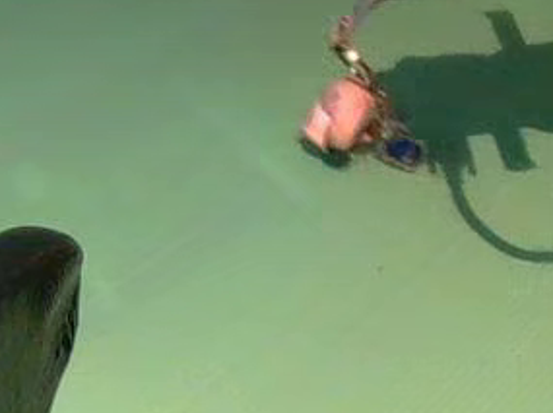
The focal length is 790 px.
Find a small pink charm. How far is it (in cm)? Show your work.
Pixel: (340, 119)
Endpoints: (321, 148), (363, 88)
Size in the image = √((363 − 321)² + (148 − 88)²) = 73 px
Real size ≈ 3.5 cm
Distance from the camera = focal length × real size ÷ size in the image = 790 × 3.5 ÷ 73 = 37.9 cm
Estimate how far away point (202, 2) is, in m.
0.47
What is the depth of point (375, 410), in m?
0.29
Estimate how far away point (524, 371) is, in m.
0.31
